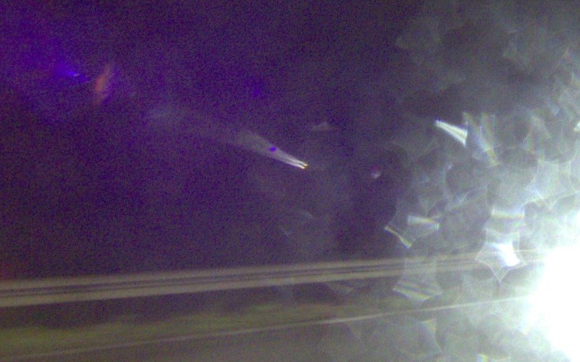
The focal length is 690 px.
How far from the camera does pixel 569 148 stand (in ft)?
64.7

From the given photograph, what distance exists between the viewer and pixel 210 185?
1861 centimetres

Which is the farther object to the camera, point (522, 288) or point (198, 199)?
point (198, 199)

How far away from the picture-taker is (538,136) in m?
21.0

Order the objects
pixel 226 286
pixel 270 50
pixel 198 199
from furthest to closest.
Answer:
pixel 270 50 > pixel 198 199 > pixel 226 286

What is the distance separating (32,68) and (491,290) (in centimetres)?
2640

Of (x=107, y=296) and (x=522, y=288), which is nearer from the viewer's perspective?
(x=107, y=296)

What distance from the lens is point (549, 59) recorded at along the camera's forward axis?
2979cm

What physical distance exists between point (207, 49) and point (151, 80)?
560 cm

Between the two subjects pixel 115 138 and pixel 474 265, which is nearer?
pixel 474 265

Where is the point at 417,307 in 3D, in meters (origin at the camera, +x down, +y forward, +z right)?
(1.92, 10.59, 1.99)

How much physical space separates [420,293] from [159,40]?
70.2ft

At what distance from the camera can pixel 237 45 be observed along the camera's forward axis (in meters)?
30.2

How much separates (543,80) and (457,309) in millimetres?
17312

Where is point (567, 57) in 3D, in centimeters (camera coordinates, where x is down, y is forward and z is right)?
(-538, 2928, 1238)

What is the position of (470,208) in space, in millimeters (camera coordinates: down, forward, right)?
(754, 18802, 5086)

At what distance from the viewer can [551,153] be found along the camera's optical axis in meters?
21.0

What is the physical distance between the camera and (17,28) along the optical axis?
103 ft

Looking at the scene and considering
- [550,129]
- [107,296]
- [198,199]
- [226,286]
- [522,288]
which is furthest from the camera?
[550,129]

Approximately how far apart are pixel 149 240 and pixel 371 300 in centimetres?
592

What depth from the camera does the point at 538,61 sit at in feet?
84.9

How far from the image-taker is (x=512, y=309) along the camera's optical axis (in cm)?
1235

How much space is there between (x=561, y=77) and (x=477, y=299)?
2315 cm
